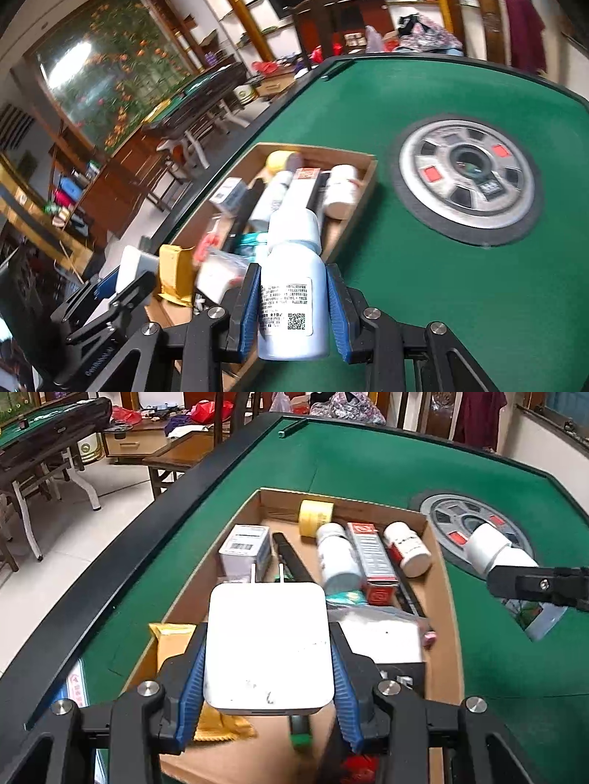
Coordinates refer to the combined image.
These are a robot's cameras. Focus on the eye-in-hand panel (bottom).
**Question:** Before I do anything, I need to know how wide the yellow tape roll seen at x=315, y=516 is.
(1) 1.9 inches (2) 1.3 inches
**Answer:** (2)

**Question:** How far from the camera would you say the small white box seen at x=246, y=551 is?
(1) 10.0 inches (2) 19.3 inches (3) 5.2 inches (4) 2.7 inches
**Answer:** (1)

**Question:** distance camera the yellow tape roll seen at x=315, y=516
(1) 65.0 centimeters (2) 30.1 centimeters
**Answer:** (2)

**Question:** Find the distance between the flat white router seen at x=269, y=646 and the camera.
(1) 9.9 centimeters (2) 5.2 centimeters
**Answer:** (1)

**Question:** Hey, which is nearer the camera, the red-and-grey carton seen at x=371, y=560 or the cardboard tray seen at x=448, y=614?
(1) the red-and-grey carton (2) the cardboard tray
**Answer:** (2)

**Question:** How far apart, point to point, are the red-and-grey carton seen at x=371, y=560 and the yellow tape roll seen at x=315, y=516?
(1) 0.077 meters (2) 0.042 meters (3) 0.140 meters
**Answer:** (1)

